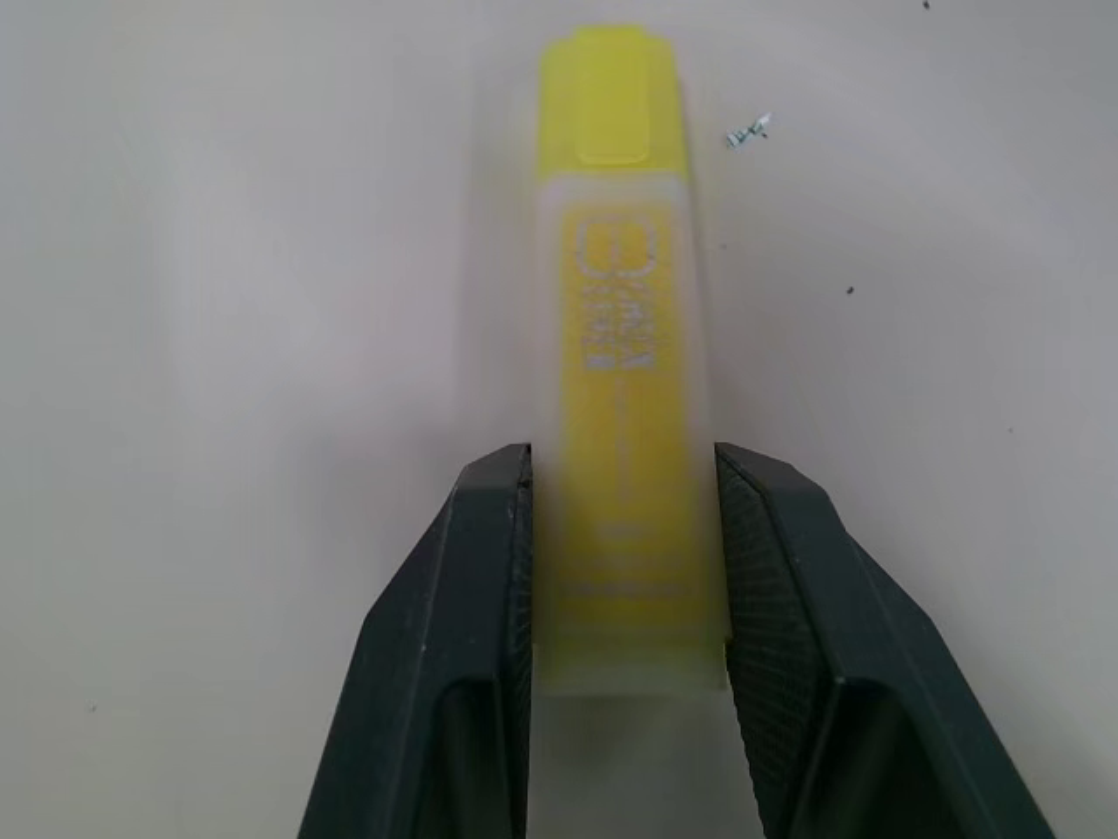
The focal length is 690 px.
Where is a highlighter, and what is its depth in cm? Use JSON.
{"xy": [622, 352], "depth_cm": 8.7}
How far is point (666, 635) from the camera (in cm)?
7.7
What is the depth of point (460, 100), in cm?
13.0
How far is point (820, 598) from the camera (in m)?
0.06
